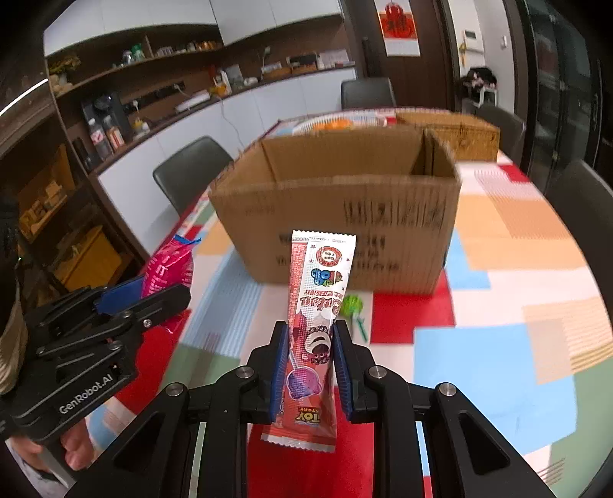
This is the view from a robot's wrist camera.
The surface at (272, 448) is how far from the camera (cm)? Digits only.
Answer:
18
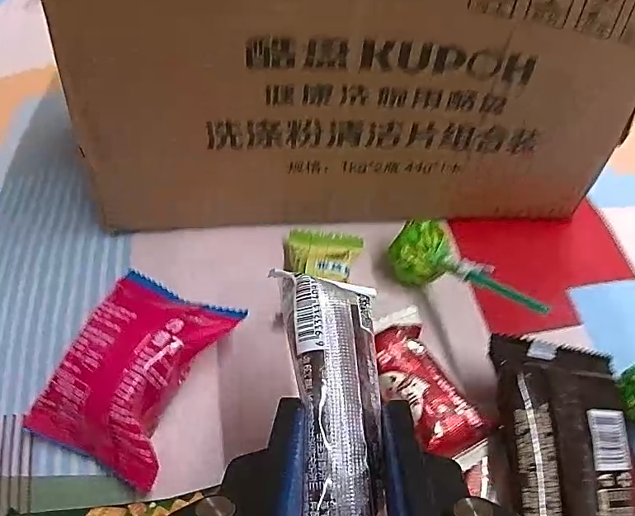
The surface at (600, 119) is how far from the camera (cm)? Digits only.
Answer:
19
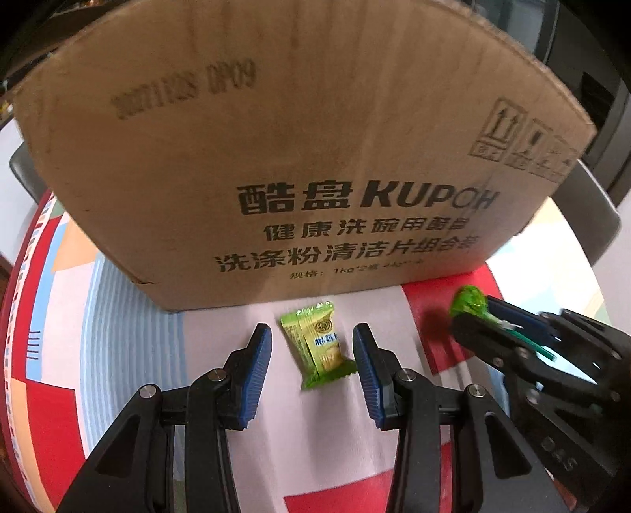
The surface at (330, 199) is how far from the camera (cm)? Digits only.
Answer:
7
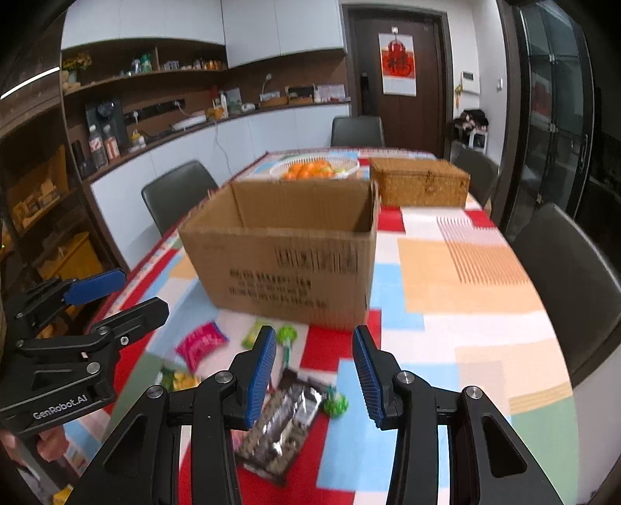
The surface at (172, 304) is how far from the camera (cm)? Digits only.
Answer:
37
